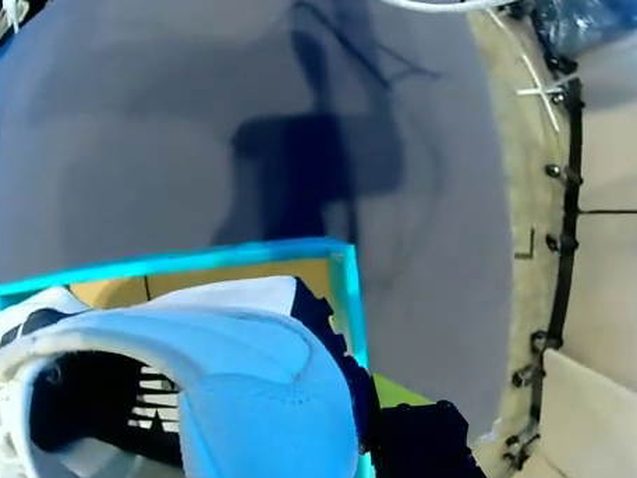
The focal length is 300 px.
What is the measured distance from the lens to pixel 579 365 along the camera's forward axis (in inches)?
31.69

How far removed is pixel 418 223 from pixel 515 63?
1531 millimetres

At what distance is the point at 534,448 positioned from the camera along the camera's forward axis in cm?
107.9

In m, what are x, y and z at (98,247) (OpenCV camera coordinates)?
(-0.282, 0.004, 0.299)

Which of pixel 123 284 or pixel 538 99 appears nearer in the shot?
pixel 123 284

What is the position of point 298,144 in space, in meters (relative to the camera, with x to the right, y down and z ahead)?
(-0.022, -0.103, 0.308)

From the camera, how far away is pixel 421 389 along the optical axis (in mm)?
318

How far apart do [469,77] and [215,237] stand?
0.38m

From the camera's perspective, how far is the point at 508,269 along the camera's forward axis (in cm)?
32.0

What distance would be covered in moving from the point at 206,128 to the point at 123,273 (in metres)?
0.20

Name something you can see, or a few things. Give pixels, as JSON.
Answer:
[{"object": "shoebox", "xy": [321, 264]}]

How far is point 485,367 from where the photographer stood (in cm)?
32.2

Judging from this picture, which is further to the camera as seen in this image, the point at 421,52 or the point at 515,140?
the point at 515,140

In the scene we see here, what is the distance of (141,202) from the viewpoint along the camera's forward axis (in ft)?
0.99

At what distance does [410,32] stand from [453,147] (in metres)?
0.17

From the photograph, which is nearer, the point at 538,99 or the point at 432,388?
the point at 432,388

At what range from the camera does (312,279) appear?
0.30 meters

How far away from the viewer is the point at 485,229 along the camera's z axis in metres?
0.32
